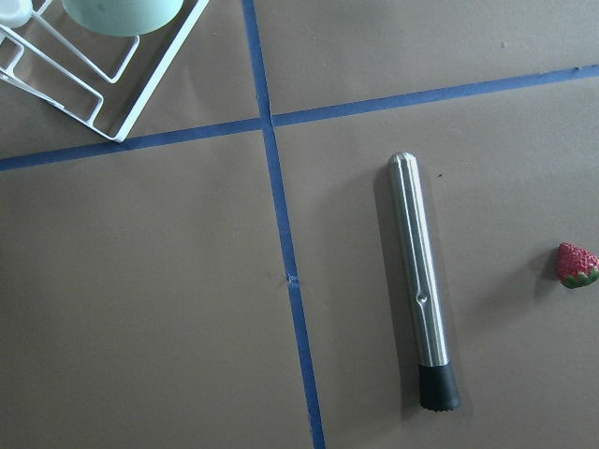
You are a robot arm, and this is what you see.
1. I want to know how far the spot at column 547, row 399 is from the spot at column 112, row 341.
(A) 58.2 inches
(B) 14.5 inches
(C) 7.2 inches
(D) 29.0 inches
(B) 14.5 inches
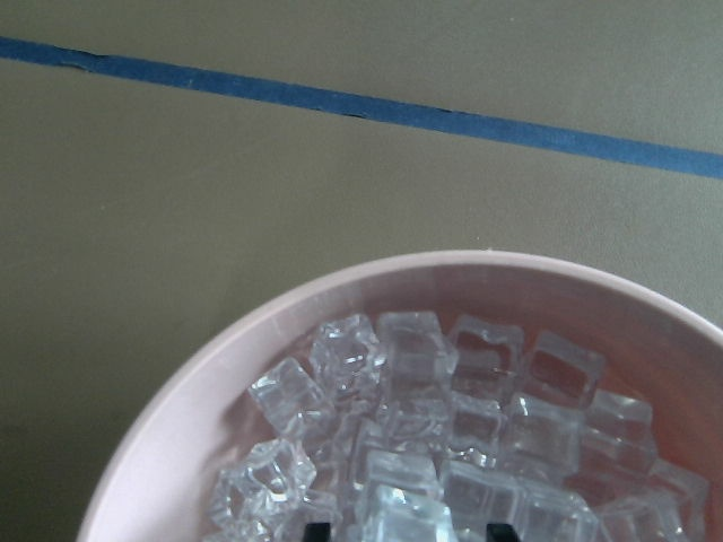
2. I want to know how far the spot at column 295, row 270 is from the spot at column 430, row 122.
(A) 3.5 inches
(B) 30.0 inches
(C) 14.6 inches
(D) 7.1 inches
(A) 3.5 inches
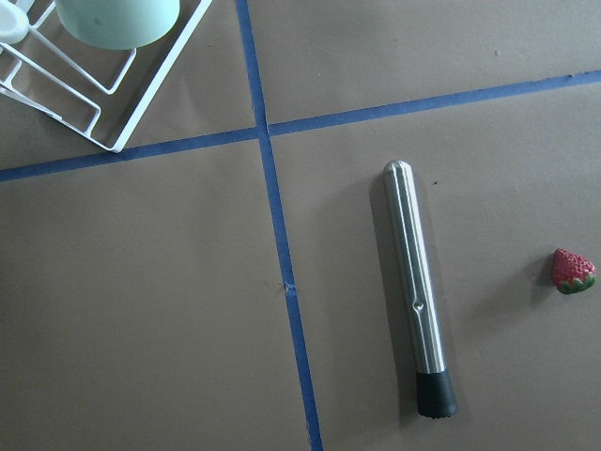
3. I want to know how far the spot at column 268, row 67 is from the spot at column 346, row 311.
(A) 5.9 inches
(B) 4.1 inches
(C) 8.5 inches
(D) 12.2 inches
(C) 8.5 inches
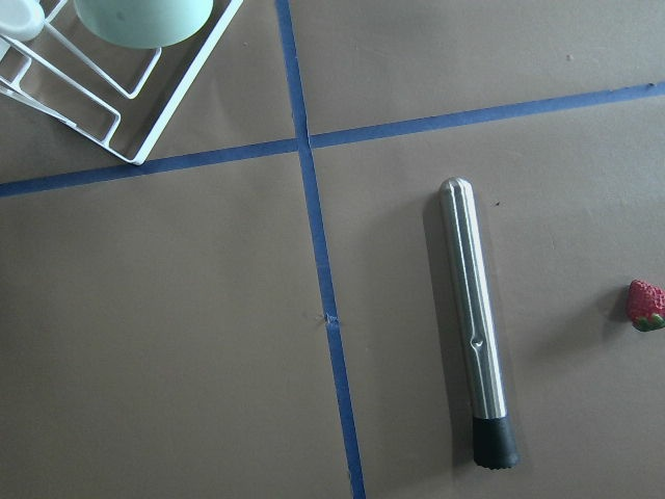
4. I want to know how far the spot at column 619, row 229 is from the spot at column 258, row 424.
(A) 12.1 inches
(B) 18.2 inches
(A) 12.1 inches
